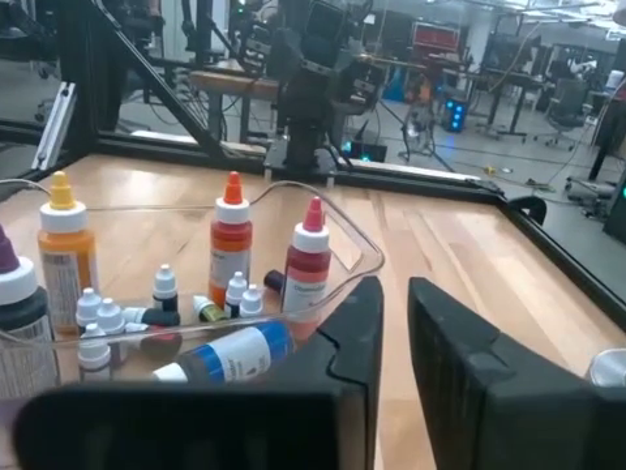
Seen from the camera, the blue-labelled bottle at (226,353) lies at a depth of 11.3 in.
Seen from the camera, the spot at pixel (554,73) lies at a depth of 177.9 in.
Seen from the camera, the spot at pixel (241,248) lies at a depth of 14.1 in.
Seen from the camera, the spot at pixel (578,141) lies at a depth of 175.1 in.
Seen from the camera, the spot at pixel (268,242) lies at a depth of 20.5 in.
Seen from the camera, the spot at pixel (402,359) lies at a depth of 13.8 in.
